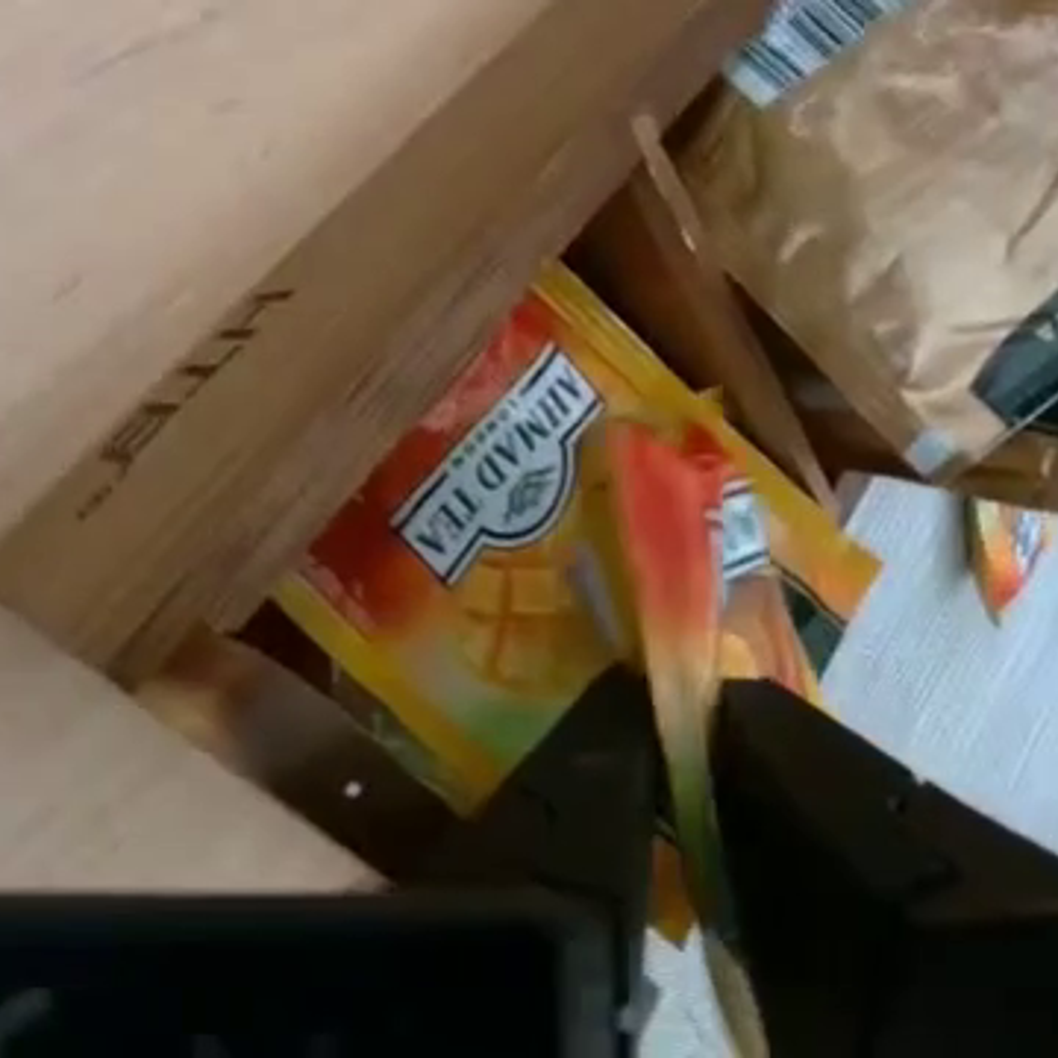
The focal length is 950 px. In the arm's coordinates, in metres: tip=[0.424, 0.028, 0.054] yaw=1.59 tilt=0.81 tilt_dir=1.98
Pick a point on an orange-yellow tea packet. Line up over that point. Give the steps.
Orange-yellow tea packet: pixel (656, 601)
Where the gripper would land: (405, 630)
Offset right in the image ≈ -0.013 m (measured in the arm's xy plane; from this camera angle, the point appears right of the landing spot)
Offset up in the image ≈ 0.013 m
Image right, in the arm's axes = (cos(yaw), sin(yaw)) = (cos(1.59), sin(1.59)) = (-0.019, 1.000)
Image up, in the arm's axes = (-sin(yaw), cos(yaw)) = (-1.000, -0.019)
Move = offset right * image right + offset up * image up = -0.013 * (-0.019, 1.000) + 0.013 * (-1.000, -0.019) = (-0.013, -0.013) m
Target = tip + move = (0.424, 0.028) + (-0.013, -0.013) = (0.411, 0.015) m
Length of the move = sqrt((-0.013)^2 + (-0.013)^2) = 0.018 m
Already lined up (within 0.02 m)? 0.018 < 0.02, so yes
